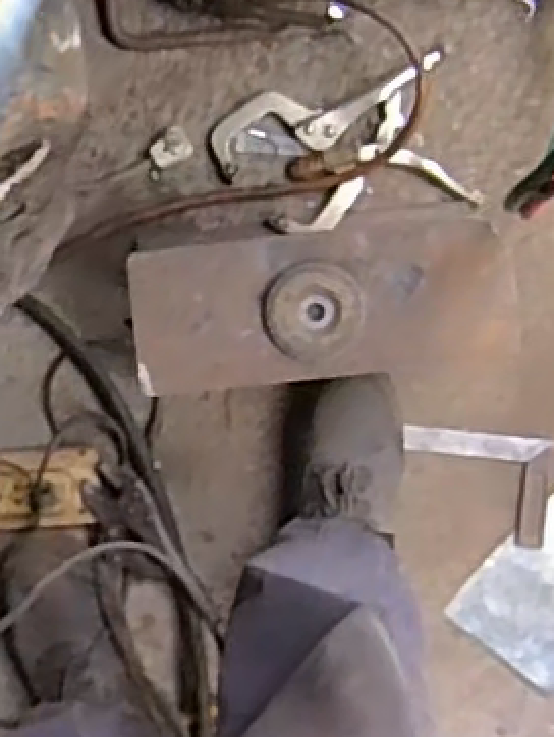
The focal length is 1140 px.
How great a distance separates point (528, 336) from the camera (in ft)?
4.064

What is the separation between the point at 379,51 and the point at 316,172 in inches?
5.61

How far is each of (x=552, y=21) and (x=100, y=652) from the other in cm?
80.0

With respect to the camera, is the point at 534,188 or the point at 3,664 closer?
the point at 534,188

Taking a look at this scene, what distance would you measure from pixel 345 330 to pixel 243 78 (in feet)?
1.180

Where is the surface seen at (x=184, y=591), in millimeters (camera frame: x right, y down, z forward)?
(-100, 238, 1275)

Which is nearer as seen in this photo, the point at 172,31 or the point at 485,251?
the point at 485,251

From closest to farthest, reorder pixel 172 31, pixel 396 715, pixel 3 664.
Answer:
pixel 396 715, pixel 172 31, pixel 3 664

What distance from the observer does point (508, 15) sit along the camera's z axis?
1.169 meters

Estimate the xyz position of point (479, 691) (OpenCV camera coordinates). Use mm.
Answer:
(225, 354, 1326)

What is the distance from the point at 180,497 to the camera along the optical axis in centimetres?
125.7

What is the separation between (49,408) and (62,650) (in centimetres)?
24.5

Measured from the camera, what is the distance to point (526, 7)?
1.165m

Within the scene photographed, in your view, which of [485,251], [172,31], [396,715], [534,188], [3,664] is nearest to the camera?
[396,715]

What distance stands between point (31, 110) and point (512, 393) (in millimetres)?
971

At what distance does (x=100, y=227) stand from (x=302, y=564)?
0.425m

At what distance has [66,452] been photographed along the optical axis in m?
1.230

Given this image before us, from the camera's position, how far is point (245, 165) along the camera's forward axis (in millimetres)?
1189

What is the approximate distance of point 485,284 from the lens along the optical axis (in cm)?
97.0

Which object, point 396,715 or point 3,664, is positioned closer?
point 396,715

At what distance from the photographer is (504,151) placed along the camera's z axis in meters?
1.192

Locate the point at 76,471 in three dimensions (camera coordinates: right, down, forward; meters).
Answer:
(-0.212, 0.107, 1.230)

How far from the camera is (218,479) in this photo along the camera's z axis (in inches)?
49.65
